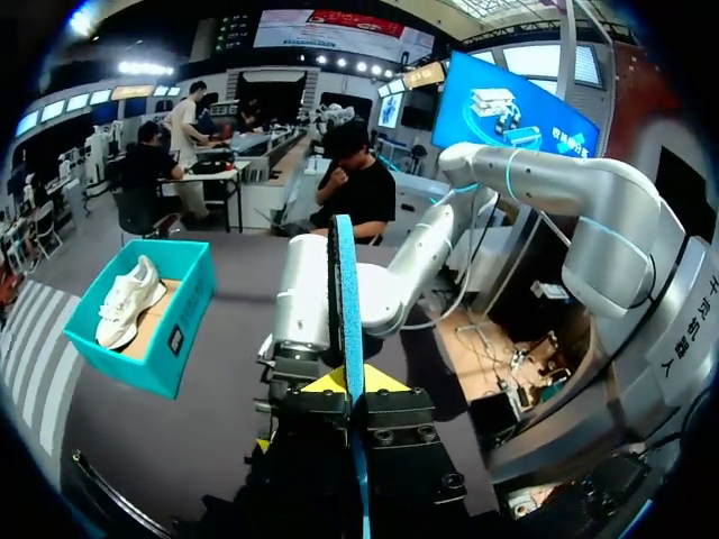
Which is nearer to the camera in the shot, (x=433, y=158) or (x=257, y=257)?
(x=257, y=257)

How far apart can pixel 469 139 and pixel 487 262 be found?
1.02 metres

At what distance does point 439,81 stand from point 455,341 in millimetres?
5557

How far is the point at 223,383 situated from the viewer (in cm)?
39.4

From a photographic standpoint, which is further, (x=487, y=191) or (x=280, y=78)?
(x=280, y=78)

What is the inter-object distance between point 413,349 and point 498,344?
5.199 feet

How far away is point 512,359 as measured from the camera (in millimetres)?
1564

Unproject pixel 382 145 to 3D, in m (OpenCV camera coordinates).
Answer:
(0.681, -3.499, 5.712)

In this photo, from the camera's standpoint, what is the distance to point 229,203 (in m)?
2.04

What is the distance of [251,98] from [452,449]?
648.5 cm

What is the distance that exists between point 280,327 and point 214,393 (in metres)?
0.23

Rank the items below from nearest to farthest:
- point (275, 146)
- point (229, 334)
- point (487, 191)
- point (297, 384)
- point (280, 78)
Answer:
point (297, 384) < point (487, 191) < point (229, 334) < point (275, 146) < point (280, 78)

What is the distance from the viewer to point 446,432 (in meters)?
0.40

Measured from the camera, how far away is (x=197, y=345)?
441mm

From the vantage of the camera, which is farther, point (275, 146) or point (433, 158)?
point (433, 158)

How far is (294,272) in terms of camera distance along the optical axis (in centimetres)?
37.0

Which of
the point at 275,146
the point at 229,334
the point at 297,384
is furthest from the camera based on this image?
the point at 275,146

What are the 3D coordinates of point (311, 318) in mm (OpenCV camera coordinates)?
(-68, 64, 345)

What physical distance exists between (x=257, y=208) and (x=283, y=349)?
7.559 ft

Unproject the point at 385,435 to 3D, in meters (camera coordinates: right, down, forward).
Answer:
(0.010, 0.055, 0.068)

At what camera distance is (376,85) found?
15.178 ft

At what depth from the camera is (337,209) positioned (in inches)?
49.41

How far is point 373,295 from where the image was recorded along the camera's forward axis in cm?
36.1
